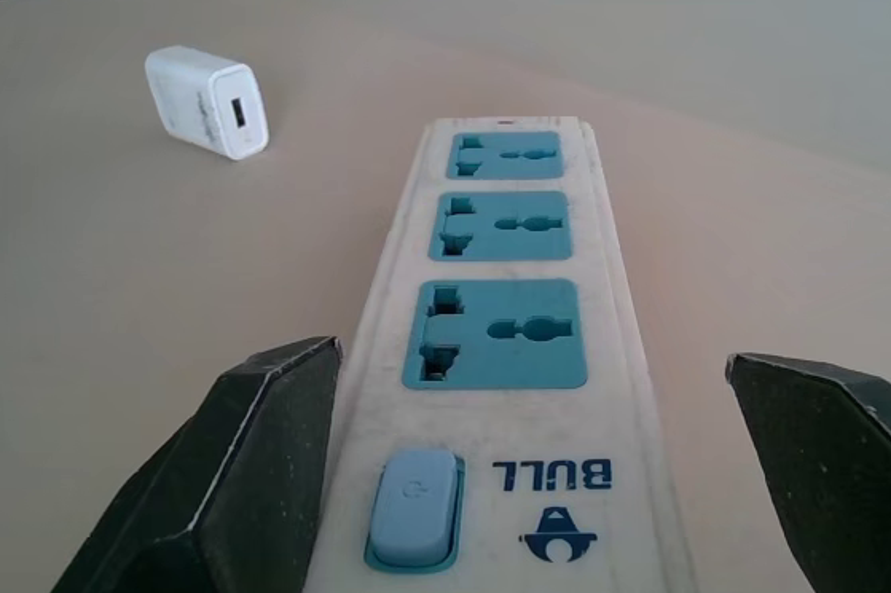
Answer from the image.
I'd like to know the width of the white charger near (211,102). I need it in inches. Return JSON. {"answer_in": 2.2}
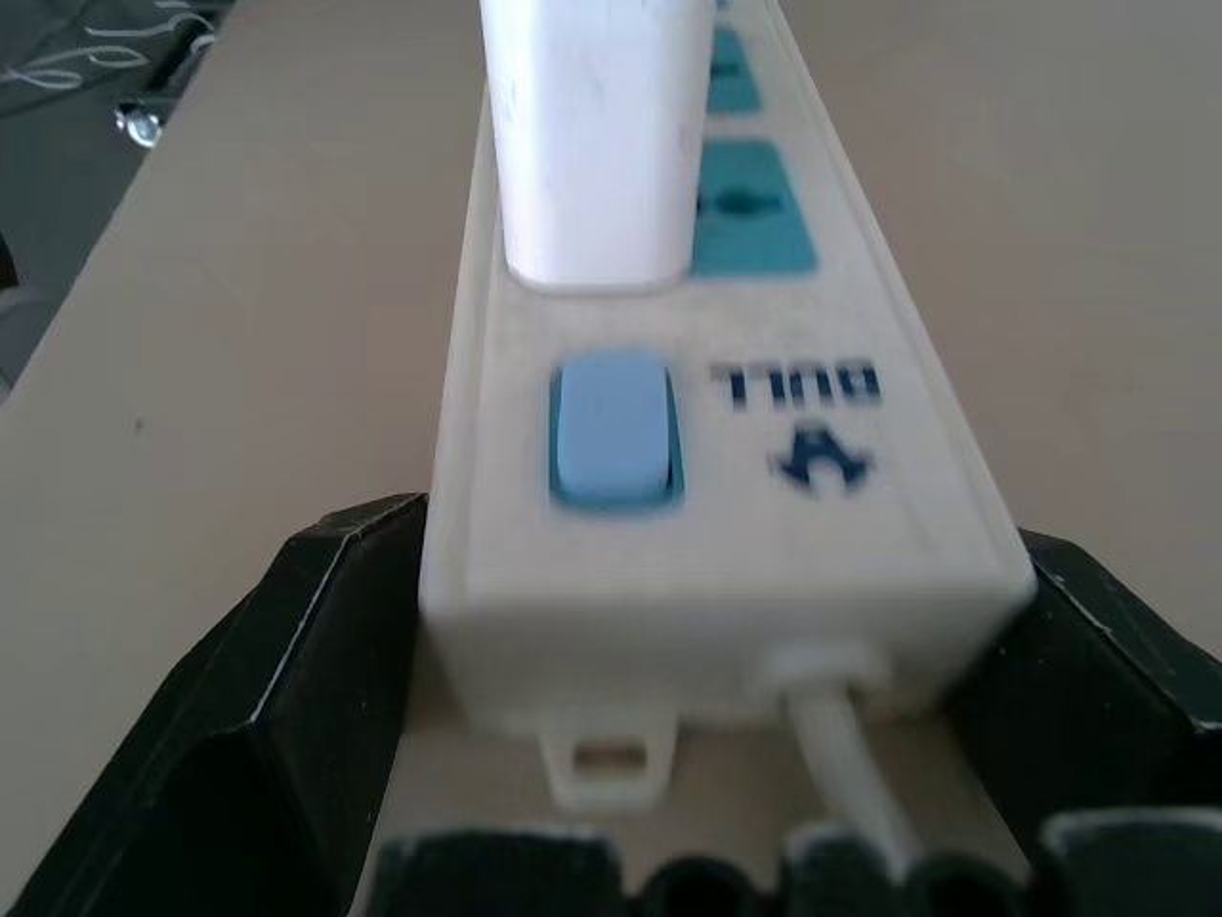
I'd like to know the width of the blue switch near (615,430). I need it in inches. Return JSON. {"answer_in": 0.5}
